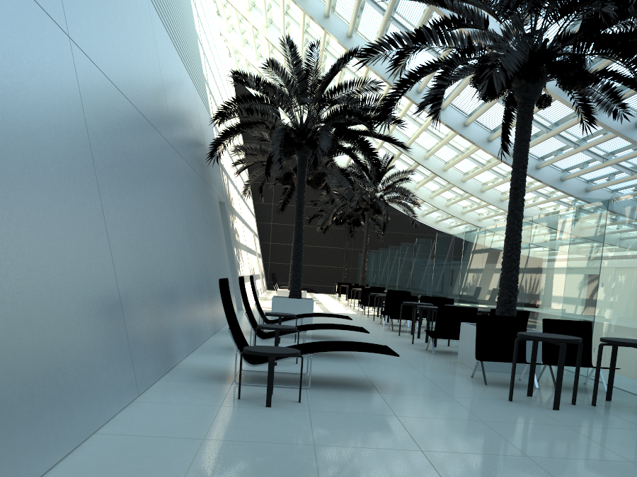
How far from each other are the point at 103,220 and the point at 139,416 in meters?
1.87

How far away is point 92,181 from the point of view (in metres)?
5.66

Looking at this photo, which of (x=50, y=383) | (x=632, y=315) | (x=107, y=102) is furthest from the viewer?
(x=632, y=315)

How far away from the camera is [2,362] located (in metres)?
3.27

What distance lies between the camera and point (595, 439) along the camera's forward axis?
17.1 feet

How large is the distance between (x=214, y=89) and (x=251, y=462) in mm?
20380

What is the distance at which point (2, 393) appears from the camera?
3.19m

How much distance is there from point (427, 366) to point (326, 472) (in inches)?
220

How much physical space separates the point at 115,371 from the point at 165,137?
18.7 feet

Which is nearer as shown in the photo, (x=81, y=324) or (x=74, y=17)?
(x=81, y=324)

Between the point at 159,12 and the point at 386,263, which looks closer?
the point at 159,12

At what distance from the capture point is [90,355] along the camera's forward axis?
4.66 metres

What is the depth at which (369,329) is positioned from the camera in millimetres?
14958

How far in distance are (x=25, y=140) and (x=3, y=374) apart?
1755mm

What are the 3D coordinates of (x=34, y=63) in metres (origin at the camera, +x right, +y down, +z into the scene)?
(-2.07, -1.26, 4.81)

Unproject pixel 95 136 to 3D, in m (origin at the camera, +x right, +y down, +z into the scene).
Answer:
(-2.10, -0.94, 6.08)

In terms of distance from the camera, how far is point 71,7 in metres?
6.16

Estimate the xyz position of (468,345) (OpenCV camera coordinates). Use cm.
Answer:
(234, 166, 951)

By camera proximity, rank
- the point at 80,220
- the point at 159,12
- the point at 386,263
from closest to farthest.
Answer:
1. the point at 80,220
2. the point at 159,12
3. the point at 386,263

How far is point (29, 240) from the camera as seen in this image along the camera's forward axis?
3994 millimetres

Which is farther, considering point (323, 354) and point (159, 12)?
point (159, 12)

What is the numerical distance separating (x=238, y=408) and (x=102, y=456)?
180 centimetres

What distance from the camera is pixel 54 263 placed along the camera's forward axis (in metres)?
4.34
